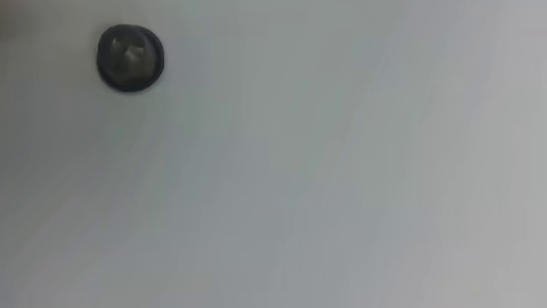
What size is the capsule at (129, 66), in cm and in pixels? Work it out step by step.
Actual span ≈ 3.5 cm
Endpoints: (129, 24), (129, 92)
Span in pixels = 92 - 24 = 68 px
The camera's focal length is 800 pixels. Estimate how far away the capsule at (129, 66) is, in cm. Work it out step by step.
Depth = focal length * actual span / span in pixels = 800 * 3.5 / 68 = 41.2 cm
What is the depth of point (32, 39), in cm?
42.6
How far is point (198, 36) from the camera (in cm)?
42.9
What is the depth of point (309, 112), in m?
0.421
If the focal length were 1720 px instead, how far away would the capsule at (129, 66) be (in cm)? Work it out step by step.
Depth = focal length * actual span / span in pixels = 1720 * 3.5 / 68 = 88.5 cm
